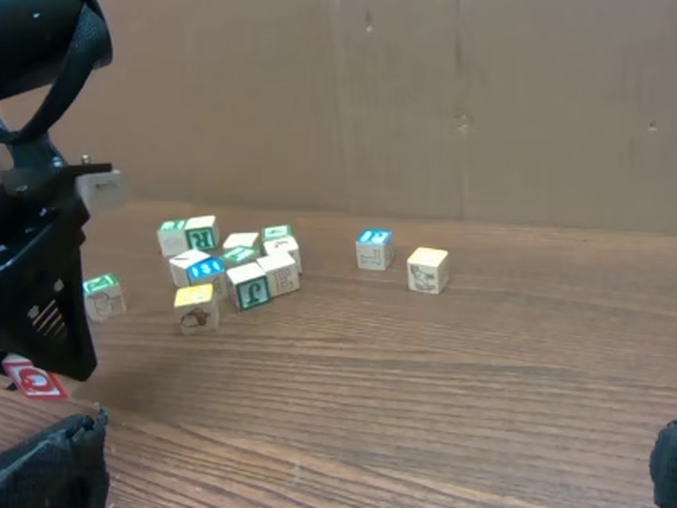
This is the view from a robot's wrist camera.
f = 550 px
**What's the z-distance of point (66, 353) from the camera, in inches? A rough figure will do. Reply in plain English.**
The depth of point (66, 353) is 13 in.

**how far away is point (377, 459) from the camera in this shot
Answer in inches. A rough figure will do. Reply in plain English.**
Seen from the camera, point (377, 459) lies at a depth of 13 in.

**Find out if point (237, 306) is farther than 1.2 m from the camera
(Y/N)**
N

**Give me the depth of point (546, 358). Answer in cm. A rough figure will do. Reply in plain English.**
The camera sees point (546, 358) at a depth of 39 cm.

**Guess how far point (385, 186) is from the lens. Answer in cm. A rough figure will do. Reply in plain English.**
The distance from the camera to point (385, 186) is 67 cm.

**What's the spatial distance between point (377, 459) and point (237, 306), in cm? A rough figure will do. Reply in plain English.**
Point (377, 459) and point (237, 306) are 23 cm apart.

